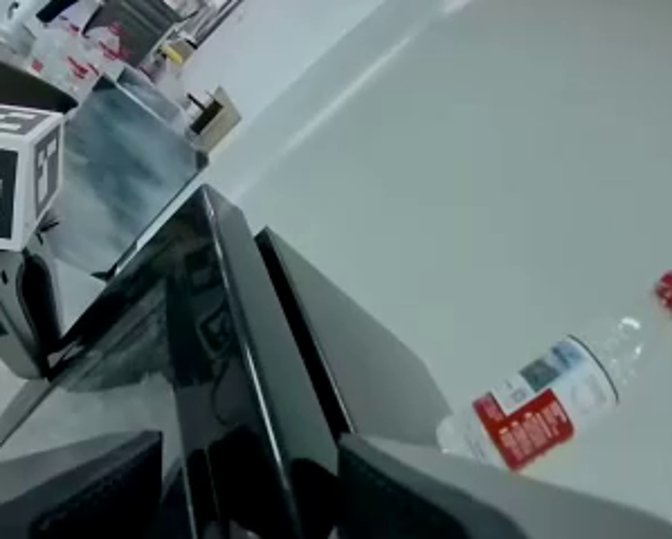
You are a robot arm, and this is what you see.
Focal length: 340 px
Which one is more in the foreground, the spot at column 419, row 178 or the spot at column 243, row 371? That's the spot at column 243, row 371.
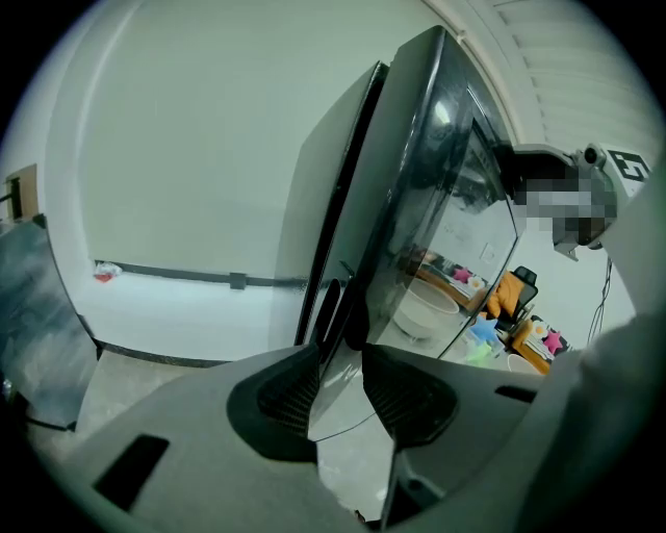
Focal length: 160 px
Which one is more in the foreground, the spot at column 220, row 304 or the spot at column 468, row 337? That's the spot at column 220, row 304.
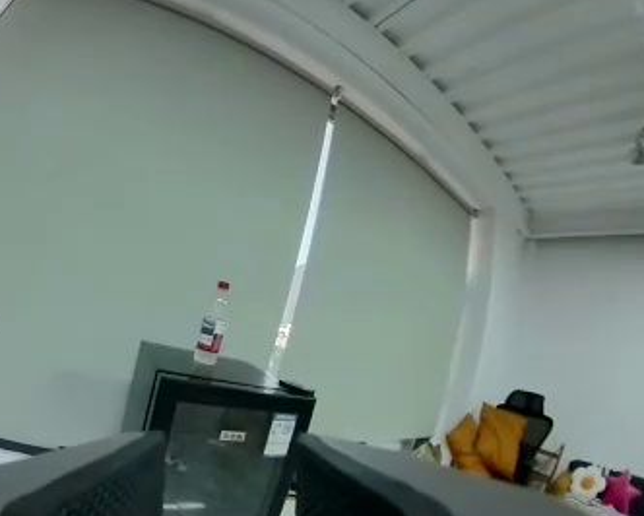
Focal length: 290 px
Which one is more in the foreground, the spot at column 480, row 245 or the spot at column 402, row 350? That's the spot at column 402, row 350.
